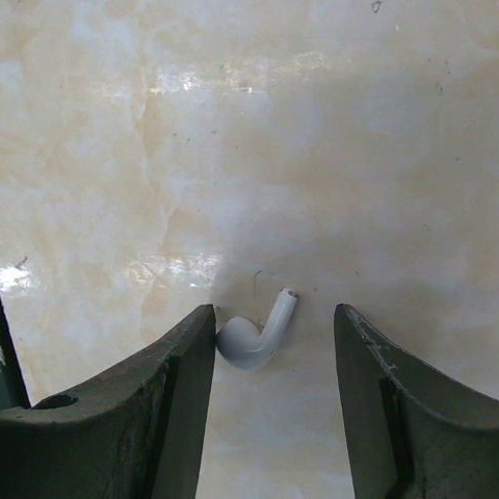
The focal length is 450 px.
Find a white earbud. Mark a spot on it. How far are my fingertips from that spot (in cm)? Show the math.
Where the fingertips would meet: at (275, 314), depth ≈ 14.9 cm
White earbud: at (245, 345), depth ≈ 15.6 cm
Ahead = object depth - fingertip depth = 15.6 - 14.9 = 0.7 cm
Right of the fingertips ≈ -1.0 cm
Down from the fingertips ≈ 1.2 cm
Distance = sqrt(ahead^2 + right^2 + down^2) = sqrt(0.7^2 + (-1.0)^2 + 1.2^2) = 1.7 cm
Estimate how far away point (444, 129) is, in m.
0.13
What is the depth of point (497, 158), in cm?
13.4
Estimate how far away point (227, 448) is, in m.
0.17
